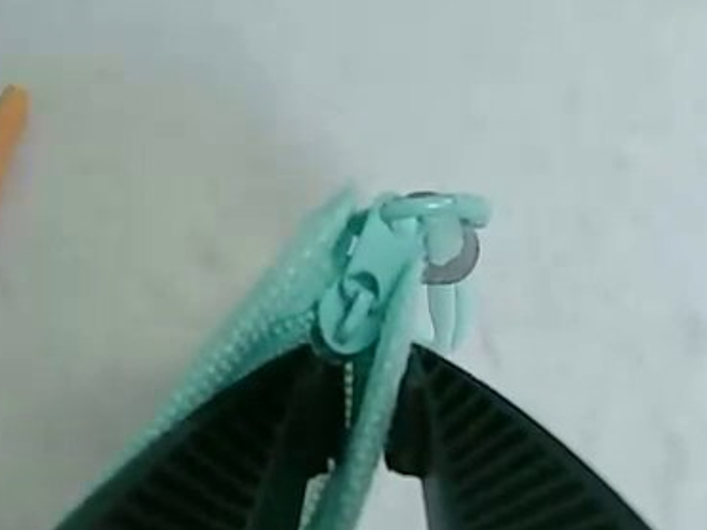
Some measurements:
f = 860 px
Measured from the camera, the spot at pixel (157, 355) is 310mm away.
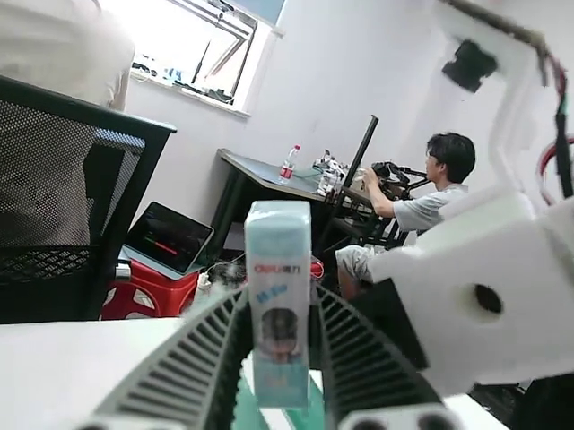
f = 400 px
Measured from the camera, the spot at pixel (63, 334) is 423mm away.
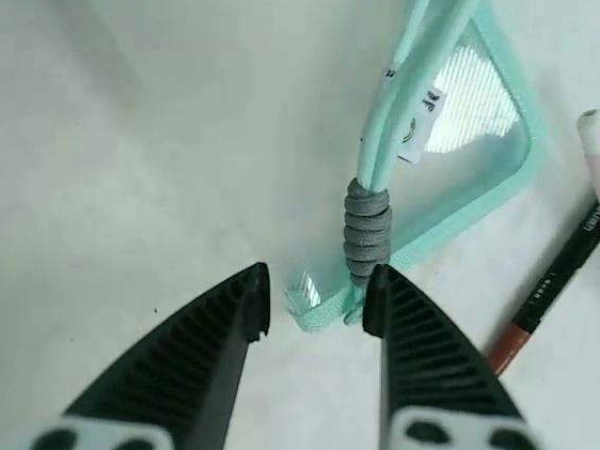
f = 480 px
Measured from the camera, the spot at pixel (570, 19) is 201mm away.
